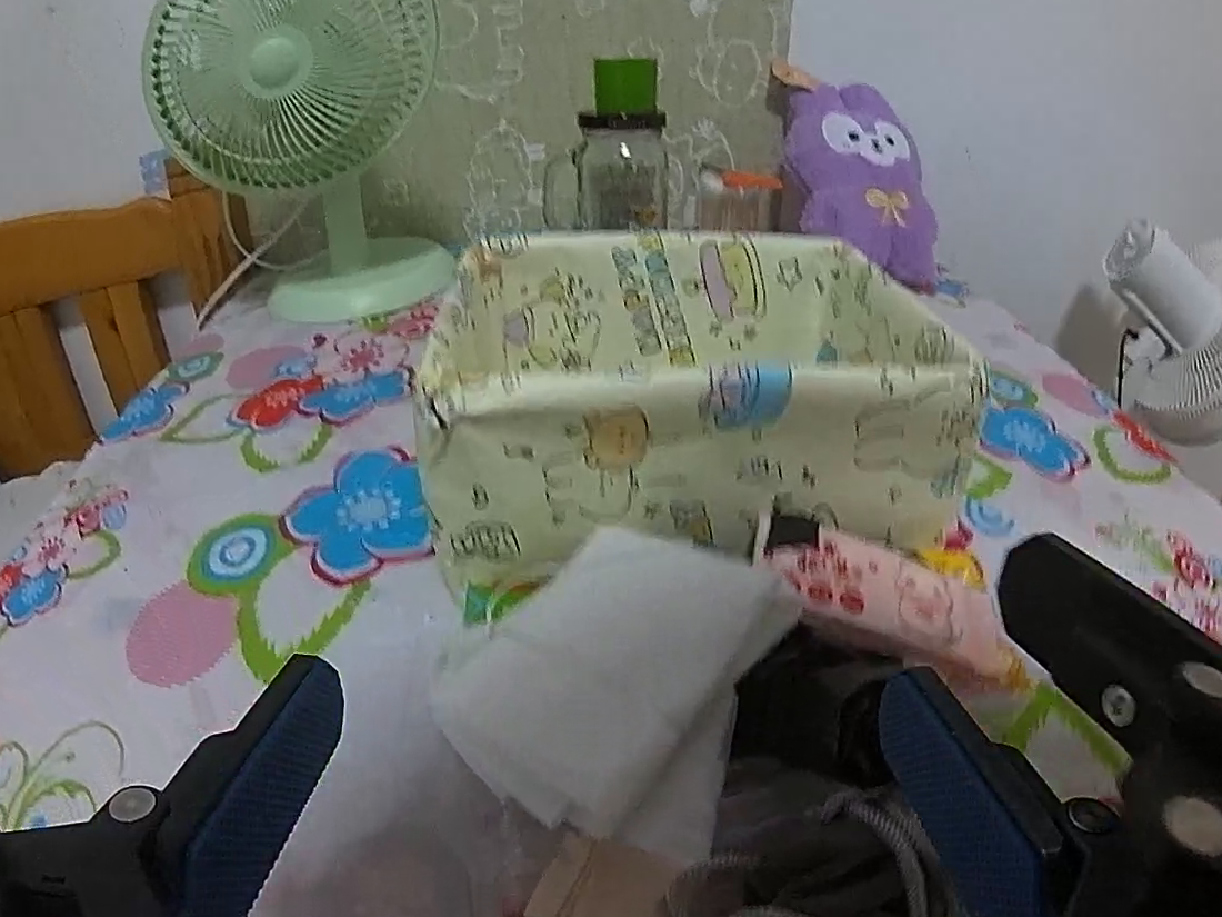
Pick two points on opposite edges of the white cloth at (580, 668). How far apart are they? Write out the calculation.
True size ≈ 7.3 cm
Endpoints: (477, 628), (728, 725)
Size in pixels = sqrt((728 - 477)^2 + (725 - 628)^2) = 269 px
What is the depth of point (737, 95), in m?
0.597
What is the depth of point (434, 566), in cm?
27.5
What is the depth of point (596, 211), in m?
0.519
